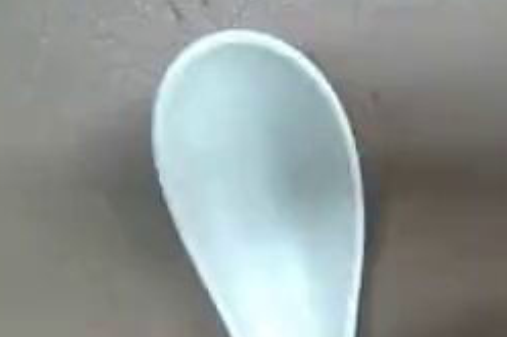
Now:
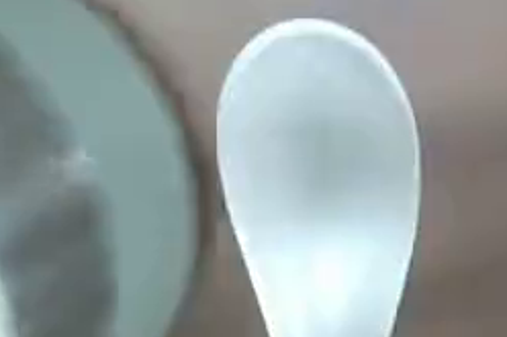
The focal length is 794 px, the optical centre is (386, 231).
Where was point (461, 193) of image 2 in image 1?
out of view
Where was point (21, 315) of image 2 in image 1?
out of view
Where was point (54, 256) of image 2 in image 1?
out of view
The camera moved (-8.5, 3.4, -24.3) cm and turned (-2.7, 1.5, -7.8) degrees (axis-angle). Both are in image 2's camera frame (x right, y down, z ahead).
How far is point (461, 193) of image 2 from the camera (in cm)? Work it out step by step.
Match in image 1: out of view, so can't triangulate
Estimated depth ~ 40.5 cm
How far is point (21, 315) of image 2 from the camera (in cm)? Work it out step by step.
Match in image 1: out of view, so can't triangulate
Estimated depth ~ 21.7 cm
